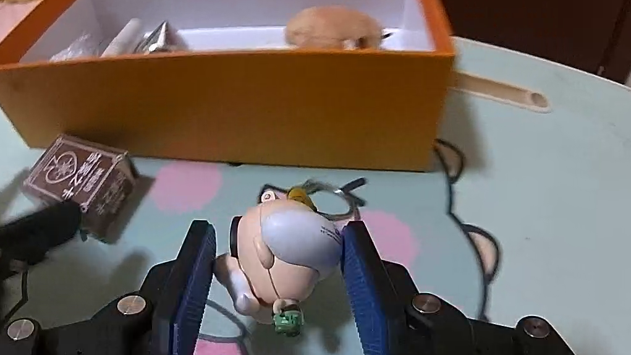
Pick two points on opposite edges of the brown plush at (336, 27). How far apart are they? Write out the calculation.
Actual span ≈ 5.2 cm
Edge pixels: (285, 27), (381, 27)
Apparent span = 381 - 285 = 96 px
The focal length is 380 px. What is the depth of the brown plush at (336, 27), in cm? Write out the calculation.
Distance from the camera = focal length * actual span / apparent span = 380 * 5.2 / 96 = 20.6 cm
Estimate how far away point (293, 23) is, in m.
0.201
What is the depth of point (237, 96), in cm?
14.5
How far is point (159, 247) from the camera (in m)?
0.154
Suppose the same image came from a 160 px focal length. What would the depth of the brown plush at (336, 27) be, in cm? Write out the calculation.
Distance from the camera = focal length * actual span / apparent span = 160 * 5.2 / 96 = 8.7 cm
